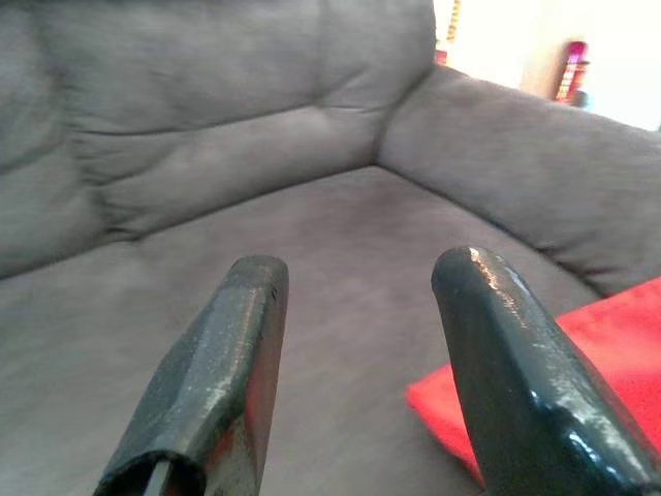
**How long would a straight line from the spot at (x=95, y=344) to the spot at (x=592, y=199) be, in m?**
It's about 0.653 m.

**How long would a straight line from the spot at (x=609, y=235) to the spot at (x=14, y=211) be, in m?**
It's about 0.790 m.

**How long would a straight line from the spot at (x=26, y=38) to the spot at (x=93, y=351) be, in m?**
It's about 0.401 m.

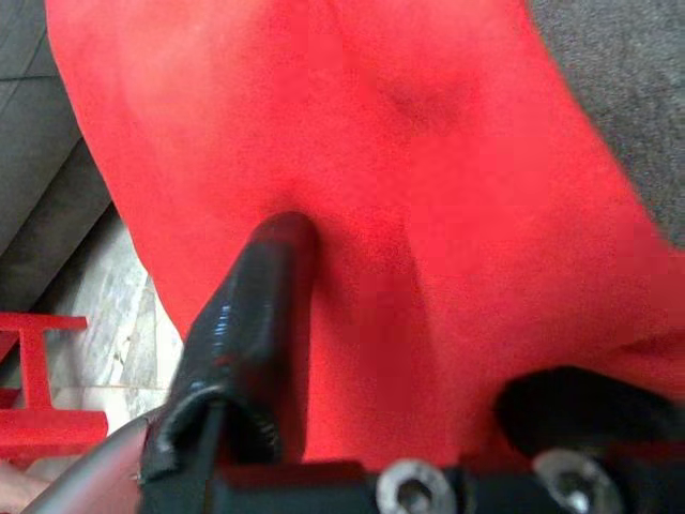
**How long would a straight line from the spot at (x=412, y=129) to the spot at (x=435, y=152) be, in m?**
It's about 0.008 m.

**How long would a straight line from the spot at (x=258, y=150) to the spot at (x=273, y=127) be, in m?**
It's about 0.007 m.

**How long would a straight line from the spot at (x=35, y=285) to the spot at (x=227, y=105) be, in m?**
It's about 1.082 m.

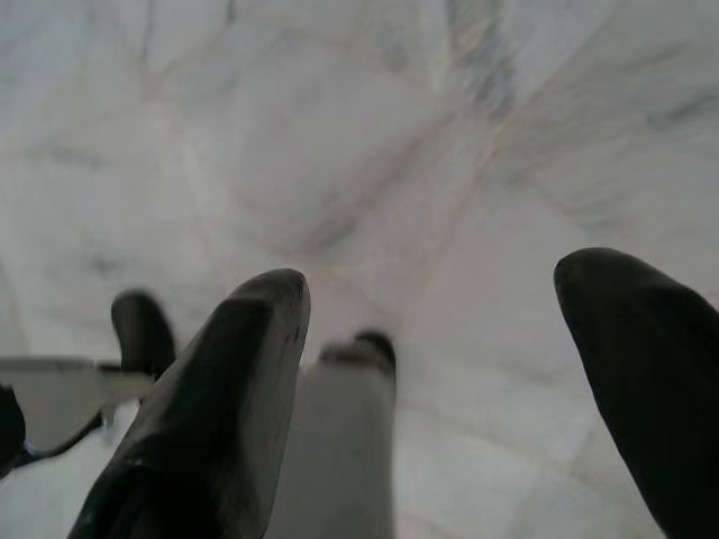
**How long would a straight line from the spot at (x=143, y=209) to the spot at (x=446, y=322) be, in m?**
It's about 0.471 m.

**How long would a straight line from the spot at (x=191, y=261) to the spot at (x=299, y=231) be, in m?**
It's about 0.165 m.

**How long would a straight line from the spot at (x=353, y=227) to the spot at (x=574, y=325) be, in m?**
It's about 0.553 m.

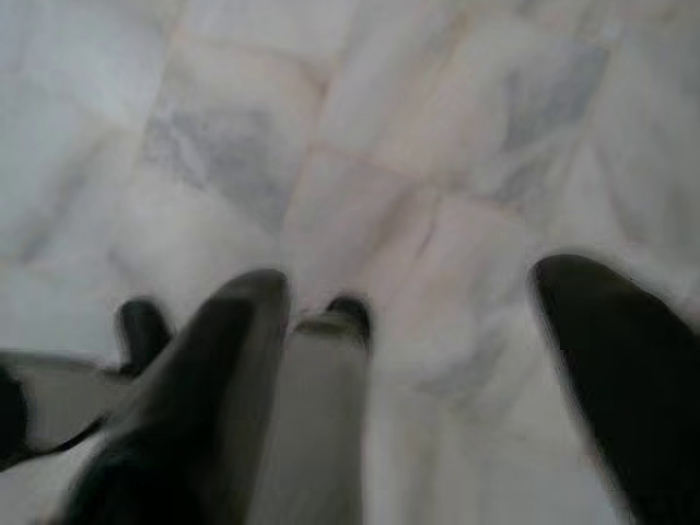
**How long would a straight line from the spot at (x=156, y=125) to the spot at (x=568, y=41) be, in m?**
It's about 0.610 m.

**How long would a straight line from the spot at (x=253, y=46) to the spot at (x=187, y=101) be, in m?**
It's about 0.128 m.

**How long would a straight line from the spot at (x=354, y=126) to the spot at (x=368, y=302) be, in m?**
It's about 0.257 m.

